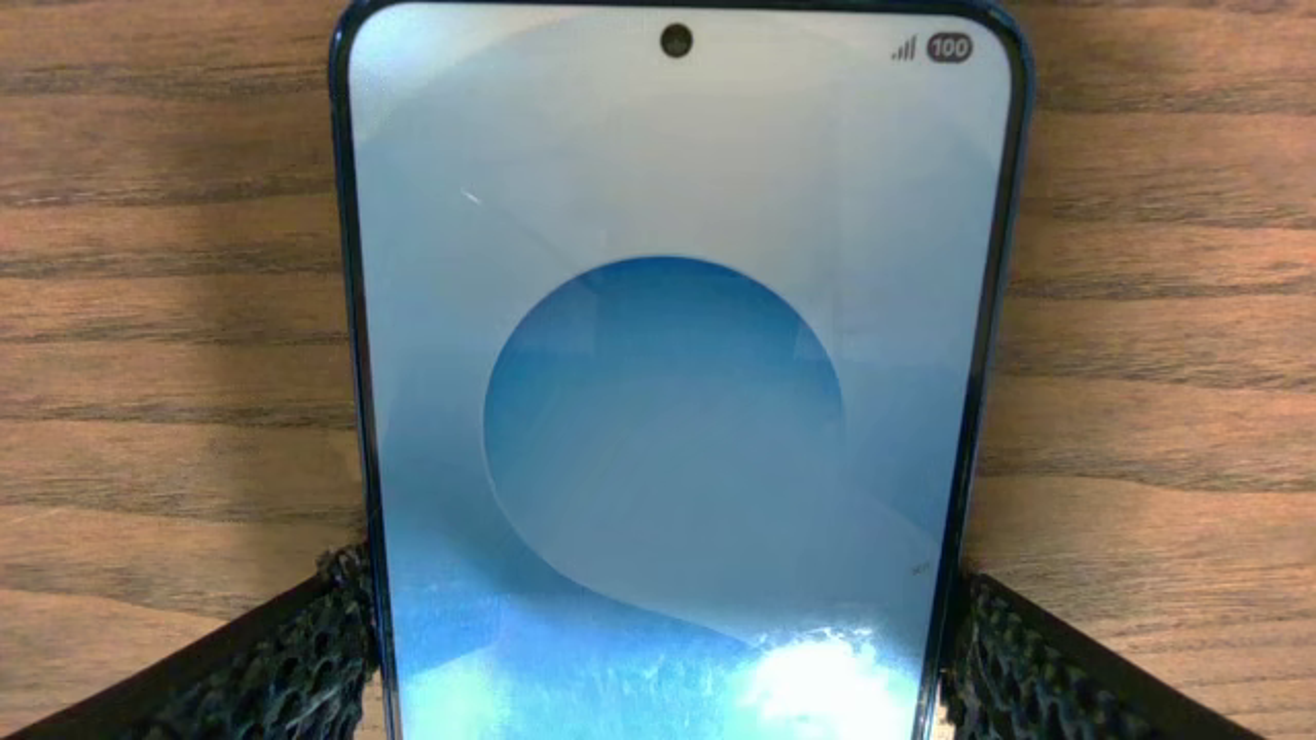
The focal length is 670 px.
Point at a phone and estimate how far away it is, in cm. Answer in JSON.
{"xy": [679, 194], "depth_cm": 7.5}
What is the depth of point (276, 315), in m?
0.089
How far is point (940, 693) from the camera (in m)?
0.097
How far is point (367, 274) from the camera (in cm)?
7.7
